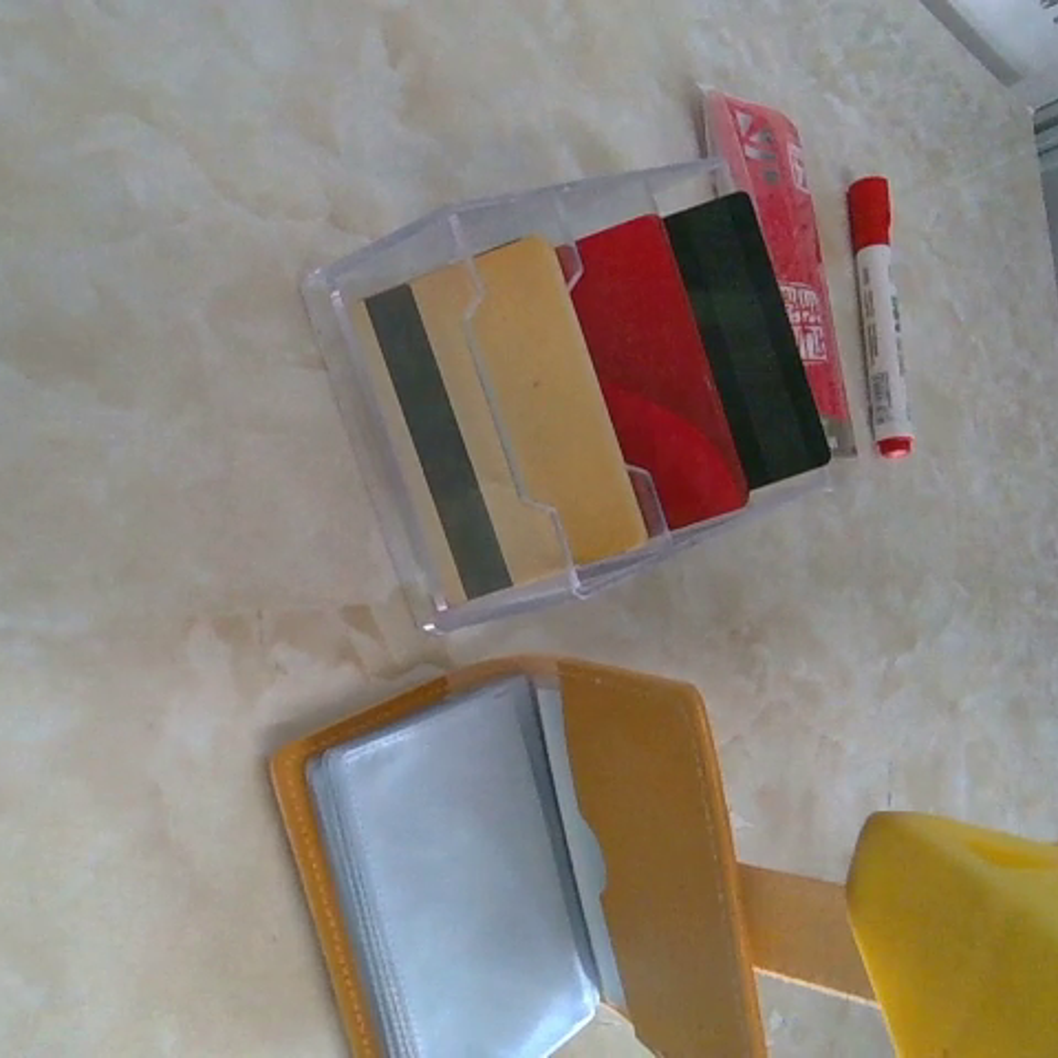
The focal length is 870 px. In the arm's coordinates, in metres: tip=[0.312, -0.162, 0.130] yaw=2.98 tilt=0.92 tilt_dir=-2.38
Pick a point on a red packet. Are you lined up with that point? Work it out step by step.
Red packet: pixel (772, 188)
Going straight down, the gripper lands at: (77, 795)
Offset right in the picture ≈ 0.270 m
Offset up in the picture ≈ 0.250 m
Picture right, in the arm's axes = (cos(yaw), sin(yaw)) = (cos(2.98), sin(2.98)) = (-0.987, 0.161)
Picture up, in the arm's axes = (-sin(yaw), cos(yaw)) = (-0.161, -0.987)
Move = offset right · picture right + offset up · picture up = 0.270 · (-0.987, 0.161) + 0.250 · (-0.161, -0.987) = (-0.307, -0.203) m
Target = tip + move = (0.312, -0.162) + (-0.307, -0.203) = (0.005, -0.365) m
Length of the move = √((-0.307)² + (-0.203)²) = 0.368 m
Lined up (within 0.02 m)? 0.368 ≥ 0.02, so no
